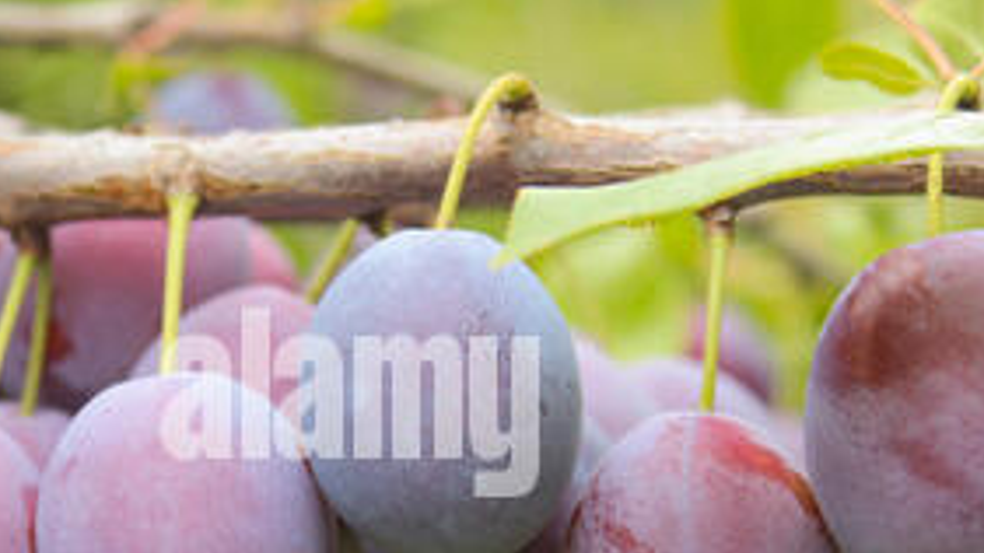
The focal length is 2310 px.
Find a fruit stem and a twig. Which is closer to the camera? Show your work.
Fruit stem: pixel (716, 302), depth: about 26.2 cm
Twig: pixel (40, 36), depth: about 39.2 cm
Compare the depths: 26.2 < 39.2
Closer: fruit stem
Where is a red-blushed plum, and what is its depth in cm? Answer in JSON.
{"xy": [954, 414], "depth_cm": 25.3}
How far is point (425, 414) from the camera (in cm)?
25.6
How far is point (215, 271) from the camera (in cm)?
30.3
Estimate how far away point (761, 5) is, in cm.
38.2
